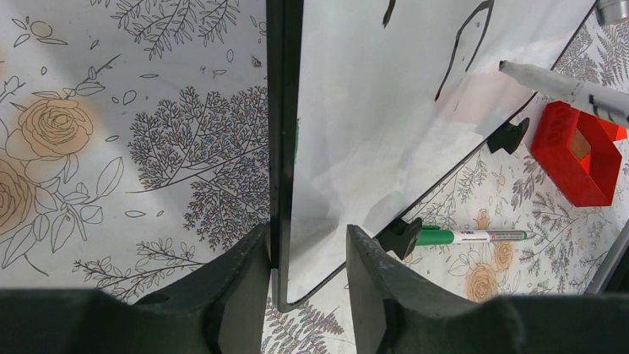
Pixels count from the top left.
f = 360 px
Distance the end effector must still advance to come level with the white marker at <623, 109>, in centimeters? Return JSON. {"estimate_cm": 1.8}
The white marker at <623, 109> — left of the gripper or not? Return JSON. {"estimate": false}
